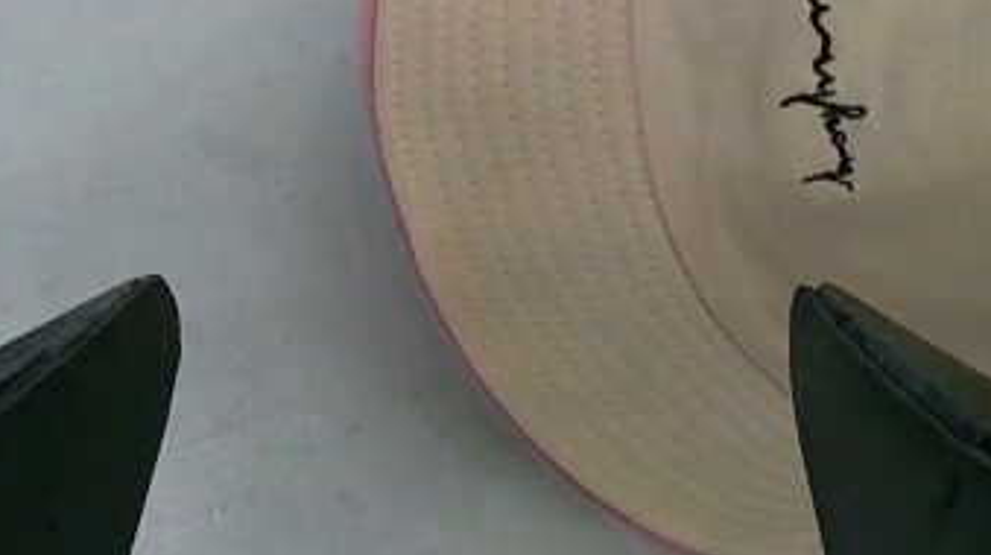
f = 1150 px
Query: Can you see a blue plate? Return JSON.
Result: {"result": false}
